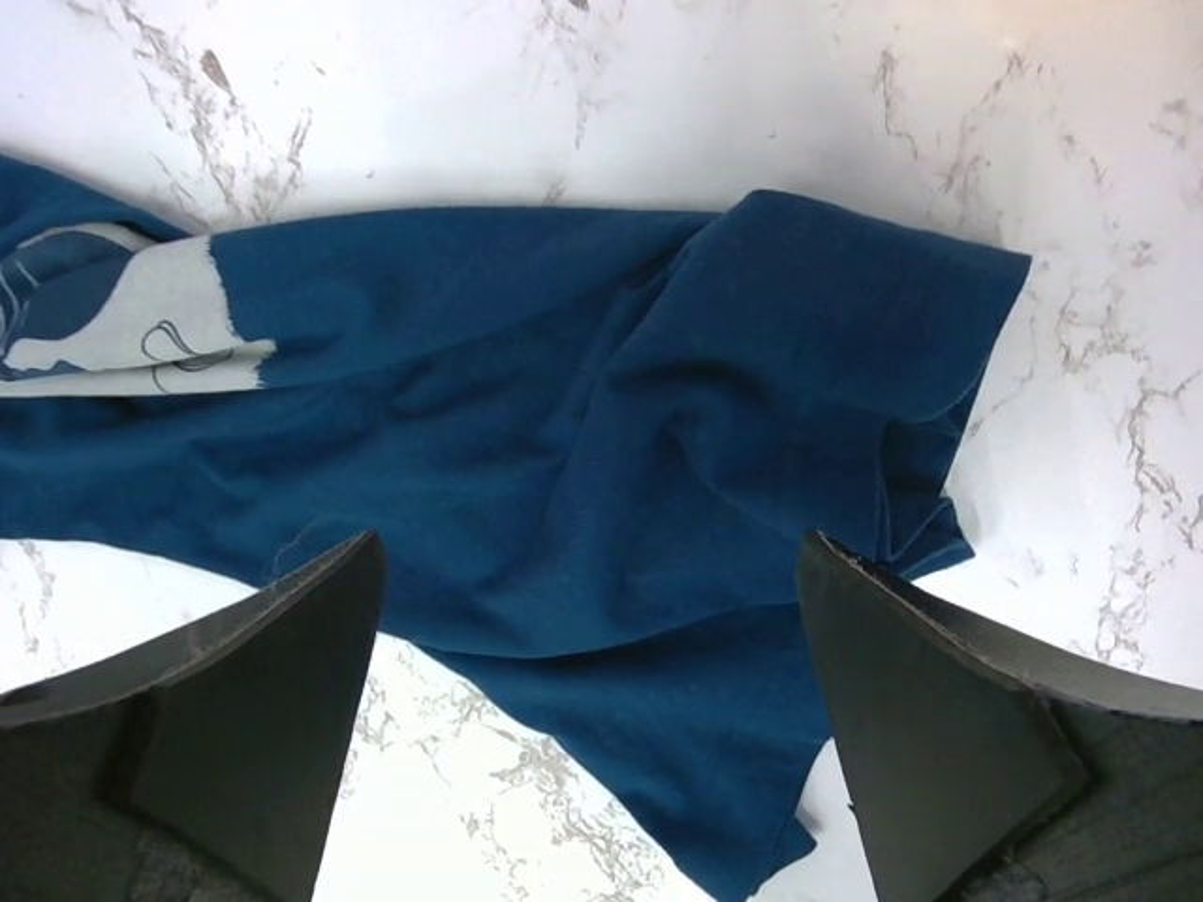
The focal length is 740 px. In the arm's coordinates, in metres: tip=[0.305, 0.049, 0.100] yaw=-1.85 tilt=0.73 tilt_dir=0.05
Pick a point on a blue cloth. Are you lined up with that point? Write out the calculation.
Blue cloth: pixel (591, 418)
Spot straight below the gripper: (649, 492)
Gap right in the image ≈ -0.016 m
Gap up in the image ≈ 0.020 m
Image right, in the arm's axes = (cos(yaw), sin(yaw)) = (cos(-1.85), sin(-1.85)) = (-0.276, -0.961)
Image up, in the arm's axes = (-sin(yaw), cos(yaw)) = (0.961, -0.276)
Move = gap right · image right + gap up · image up = -0.016 · (-0.276, -0.961) + 0.020 · (0.961, -0.276) = (0.024, 0.010) m
Goal = tip + move = (0.305, 0.049) + (0.024, 0.010) = (0.329, 0.059) m
Distance to move = √(0.024² + 0.010²) = 0.026 m
Lined up (within 0.02 m)? 0.026 ≥ 0.02, so no
